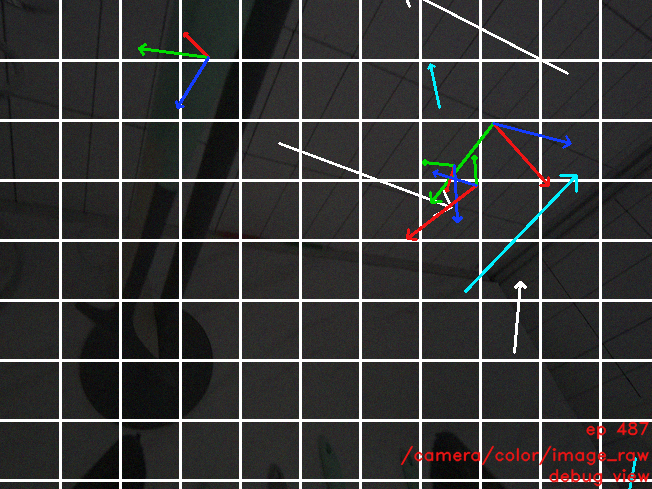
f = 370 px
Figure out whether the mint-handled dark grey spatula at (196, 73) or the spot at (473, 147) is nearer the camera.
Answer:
mint-handled dark grey spatula at (196, 73)
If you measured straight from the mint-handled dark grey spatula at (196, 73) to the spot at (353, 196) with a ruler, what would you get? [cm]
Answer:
47.3
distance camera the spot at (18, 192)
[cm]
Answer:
44.4
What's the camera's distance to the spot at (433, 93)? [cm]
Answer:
51.2
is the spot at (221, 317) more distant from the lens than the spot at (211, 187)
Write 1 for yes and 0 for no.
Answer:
1
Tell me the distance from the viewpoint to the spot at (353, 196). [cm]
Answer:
61.5
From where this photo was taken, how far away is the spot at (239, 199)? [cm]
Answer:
56.0
